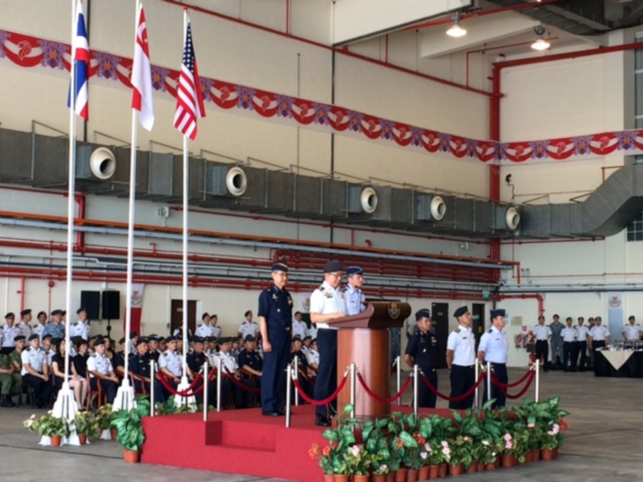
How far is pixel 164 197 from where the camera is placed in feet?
72.1

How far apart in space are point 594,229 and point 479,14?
7518 mm

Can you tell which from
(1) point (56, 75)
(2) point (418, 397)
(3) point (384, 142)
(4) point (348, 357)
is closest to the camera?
(4) point (348, 357)

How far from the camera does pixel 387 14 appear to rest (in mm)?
26199

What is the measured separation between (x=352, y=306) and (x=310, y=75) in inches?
643

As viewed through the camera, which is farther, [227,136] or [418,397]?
[227,136]

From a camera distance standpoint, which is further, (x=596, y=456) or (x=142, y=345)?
(x=142, y=345)

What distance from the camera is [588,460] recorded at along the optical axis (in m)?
11.2

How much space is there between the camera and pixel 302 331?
24.5 meters

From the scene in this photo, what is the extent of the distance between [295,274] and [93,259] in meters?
6.36

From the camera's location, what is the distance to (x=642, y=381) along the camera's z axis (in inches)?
1014

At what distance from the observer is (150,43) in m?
22.6

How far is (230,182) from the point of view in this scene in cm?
2283

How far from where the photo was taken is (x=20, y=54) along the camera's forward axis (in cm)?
2012

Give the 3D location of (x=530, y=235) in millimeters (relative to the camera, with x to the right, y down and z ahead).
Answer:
(6574, -187, 31421)

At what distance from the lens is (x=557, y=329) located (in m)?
30.5

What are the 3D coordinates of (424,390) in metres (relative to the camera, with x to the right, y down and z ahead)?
(1.38, 2.00, 13.34)

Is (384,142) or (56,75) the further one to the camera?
(384,142)

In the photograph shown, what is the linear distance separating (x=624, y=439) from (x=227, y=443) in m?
5.77

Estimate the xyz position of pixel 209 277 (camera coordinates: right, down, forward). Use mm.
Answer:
(-2706, 891, 24101)

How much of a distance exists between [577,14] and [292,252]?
1069 centimetres

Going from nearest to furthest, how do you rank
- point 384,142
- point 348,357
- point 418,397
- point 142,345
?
point 348,357, point 418,397, point 142,345, point 384,142

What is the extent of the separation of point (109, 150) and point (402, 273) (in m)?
11.5
